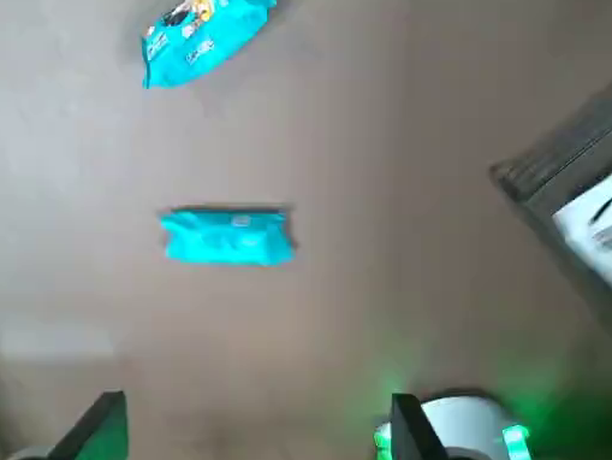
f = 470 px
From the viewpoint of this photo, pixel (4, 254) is 509 millimetres away.
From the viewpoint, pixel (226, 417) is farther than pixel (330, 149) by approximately 226 millimetres.
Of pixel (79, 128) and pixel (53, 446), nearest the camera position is pixel (79, 128).
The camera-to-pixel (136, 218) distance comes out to 480 millimetres.
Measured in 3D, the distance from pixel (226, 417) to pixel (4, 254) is 363 millimetres.
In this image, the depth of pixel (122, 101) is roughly 413 millimetres.
